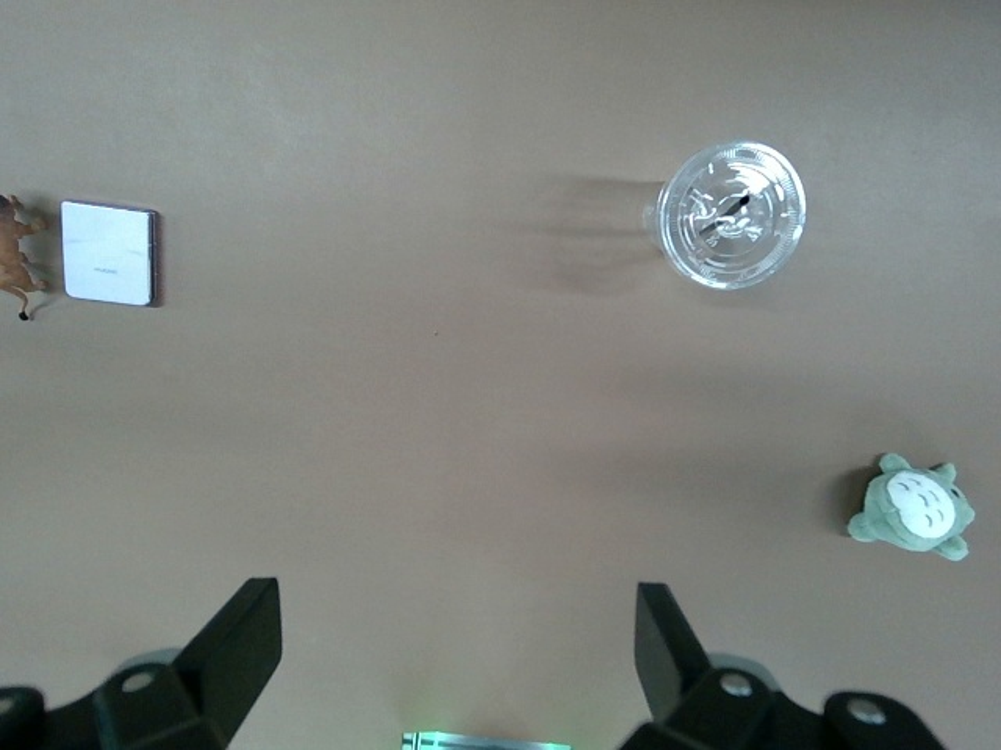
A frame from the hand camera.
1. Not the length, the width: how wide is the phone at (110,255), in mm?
82 millimeters
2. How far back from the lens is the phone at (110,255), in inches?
21.0 inches
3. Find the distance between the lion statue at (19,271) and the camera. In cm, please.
53.0 centimeters
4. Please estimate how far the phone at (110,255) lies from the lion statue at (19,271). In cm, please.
7.9 centimeters
